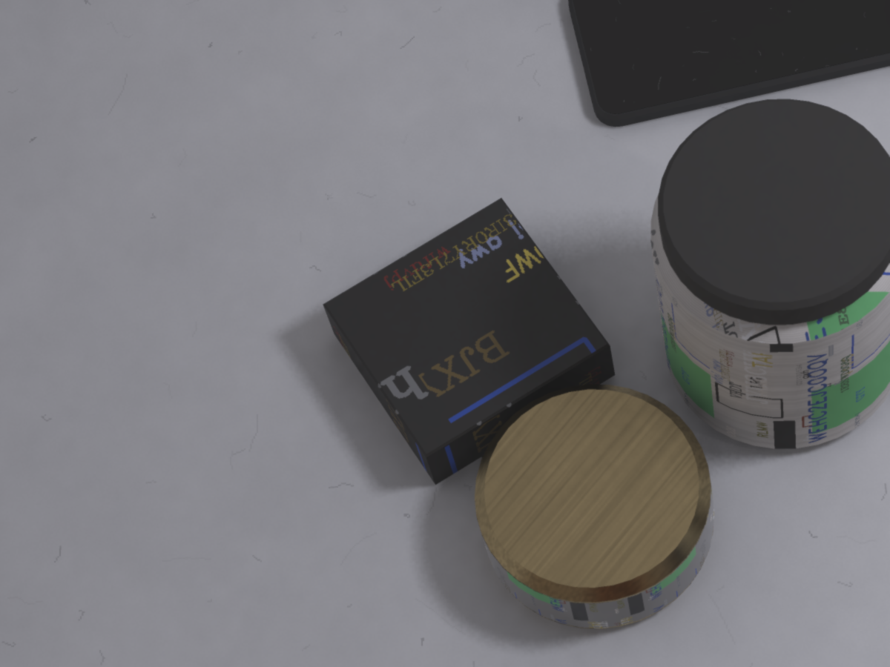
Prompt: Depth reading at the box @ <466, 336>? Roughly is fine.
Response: It's about 96 centimetres away.

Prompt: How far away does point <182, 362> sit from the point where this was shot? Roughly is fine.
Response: Around 101 centimetres.

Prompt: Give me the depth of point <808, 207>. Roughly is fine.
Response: It's roughly 87 centimetres from the lens.

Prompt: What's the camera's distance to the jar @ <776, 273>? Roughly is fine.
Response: That's 86 centimetres.

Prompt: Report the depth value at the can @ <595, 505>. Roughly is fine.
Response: It's about 92 centimetres away.

